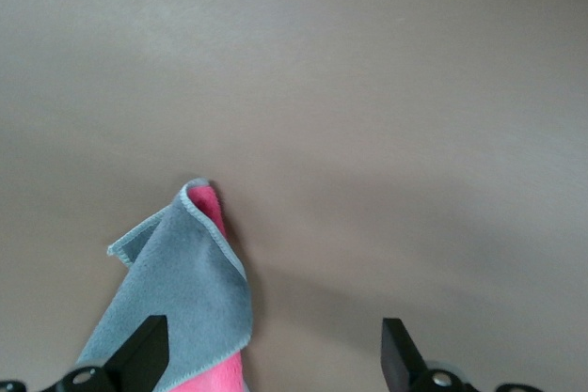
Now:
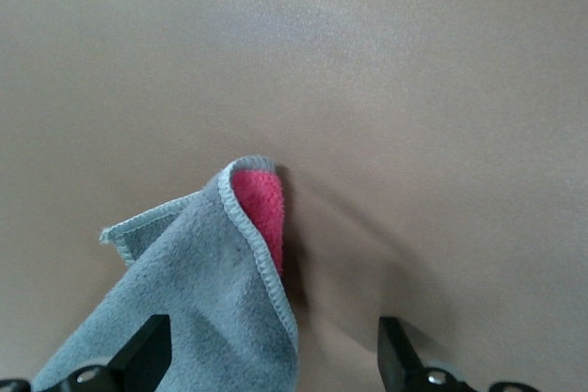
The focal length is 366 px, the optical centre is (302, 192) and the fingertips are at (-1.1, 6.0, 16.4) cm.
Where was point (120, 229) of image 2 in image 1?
[119, 244]
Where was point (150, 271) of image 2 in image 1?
[148, 261]
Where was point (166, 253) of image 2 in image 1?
[157, 246]
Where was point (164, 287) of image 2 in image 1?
[158, 268]
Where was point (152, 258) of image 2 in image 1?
[148, 253]
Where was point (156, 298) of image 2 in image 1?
[155, 278]
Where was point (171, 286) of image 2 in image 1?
[163, 266]
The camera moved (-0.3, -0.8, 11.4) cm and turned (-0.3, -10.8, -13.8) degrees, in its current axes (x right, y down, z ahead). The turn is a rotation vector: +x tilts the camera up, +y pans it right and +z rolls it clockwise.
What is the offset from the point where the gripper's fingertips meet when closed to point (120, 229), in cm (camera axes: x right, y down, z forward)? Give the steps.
Same point in image 1: (119, 244)
Lens distortion: small
With the camera's turn undone = (119, 244) rotated by (0.3, 10.8, 13.8) degrees = (192, 204)
Disparity in x = 192 − 120 = 72 px
Pixels from centre = 192 − 302 = -110 px
Depth = (focal length × move right − pixels from centre × move ahead) ÷ disparity = (366 × (-0.3) − (-110) × 11.4) ÷ 72 = (-109.8 − (-1254)) ÷ 72 = 1144.2 ÷ 72 = 15.9 cm
Right of the camera = (x − centre x) × depth ÷ focal length = (120 − 302) × 15.9 ÷ 366 = -7.9 cm
Down from the camera = (y − centre y) × depth ÷ focal length = (229 − 192) × 15.9 ÷ 366 = 1.6 cm
Offset = (right, down, depth) − fingertips = (-7.9, 1.6, 15.9) − (-1.1, 6.0, 16.4) = (-6.8, -4.4, -0.5) cm
Would the fingertips close on that exact spot? no
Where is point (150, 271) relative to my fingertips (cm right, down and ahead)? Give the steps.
Same point in image 1: (148, 261)
Lens distortion: small
With the camera's turn undone = (148, 261) rotated by (0.3, 10.8, 13.8) degrees = (213, 227)
Disparity in x = 213 − 150 = 63 px
Pixels from centre = 213 − 302 = -89 px
Depth = (focal length × move right − pixels from centre × move ahead) ÷ disparity = (366 × (-0.3) − (-89) × 11.4) ÷ 63 = (-109.8 − (-1014.6)) ÷ 63 = 904.8 ÷ 63 = 14.4 cm
Right of the camera = (x − centre x) × depth ÷ focal length = (150 − 302) × 14.4 ÷ 366 = -6.0 cm
Down from the camera = (y − centre y) × depth ÷ focal length = (271 − 192) × 14.4 ÷ 366 = 3.1 cm
Offset = (right, down, depth) − fingertips = (-6.0, 3.1, 14.4) − (-1.1, 6.0, 16.4) = (-4.9, -2.9, -2.0) cm
Would the fingertips close on that exact spot? no
